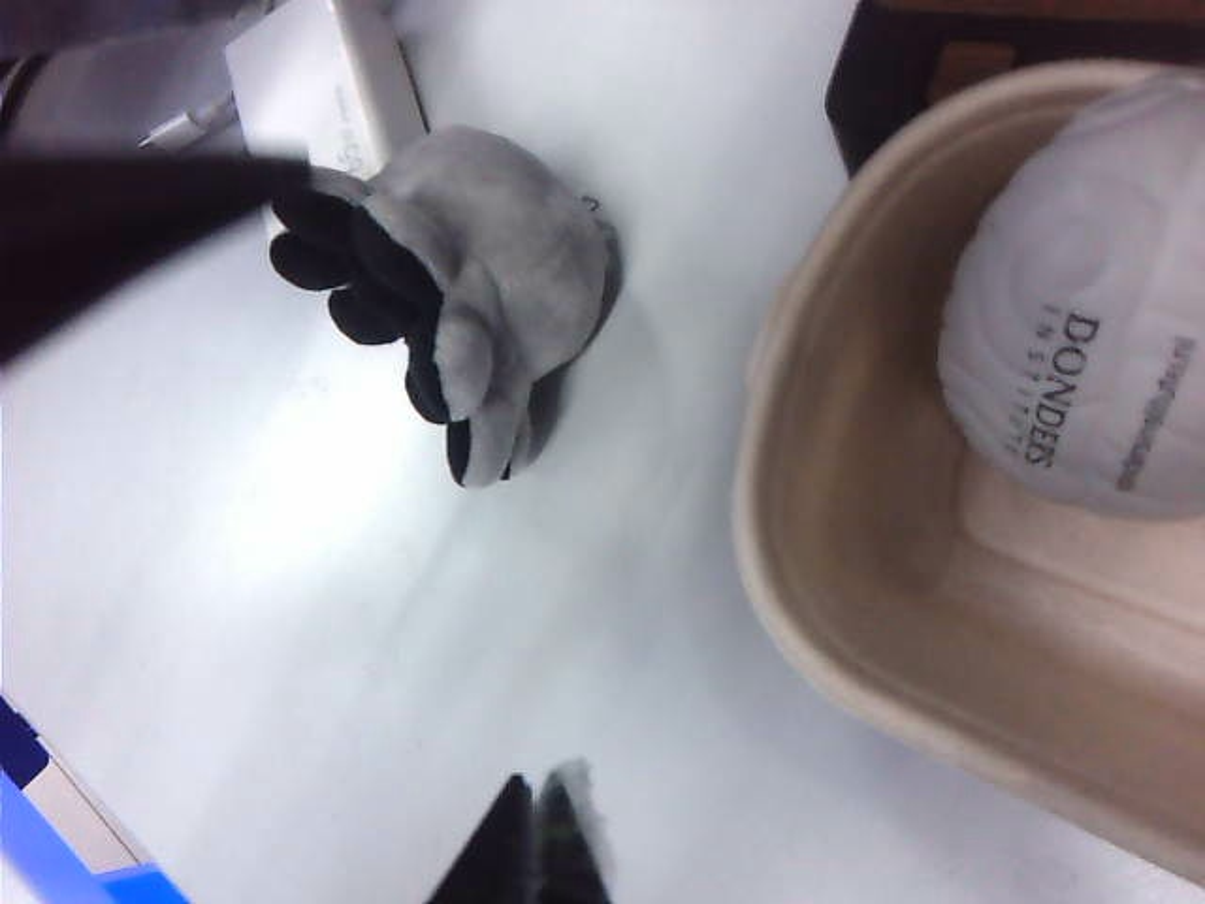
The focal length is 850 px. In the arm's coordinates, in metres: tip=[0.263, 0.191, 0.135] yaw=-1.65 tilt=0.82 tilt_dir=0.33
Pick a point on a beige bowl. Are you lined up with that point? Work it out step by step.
Beige bowl: at (1019, 631)
Going straight down, the gripper lands at: (771, 699)
Error right in the image ≈ 0.053 m
Error up in the image ≈ 0.016 m
Image right, in the arm's axes = (cos(yaw), sin(yaw)) = (cos(-1.65), sin(-1.65)) = (-0.079, -0.997)
Image up, in the arm's axes = (-sin(yaw), cos(yaw)) = (0.997, -0.079)
Move = error right × image right + error up × image up = 0.053 × (-0.079, -0.997) + 0.016 × (0.997, -0.079) = (0.012, -0.054) m
New position = tip + move = (0.263, 0.191) + (0.012, -0.054) = (0.275, 0.137) m
Distance to move = √(0.012² + (-0.054)²) = 0.055 m
Lined up (within 0.02 m)? 0.055 ≥ 0.02, so no
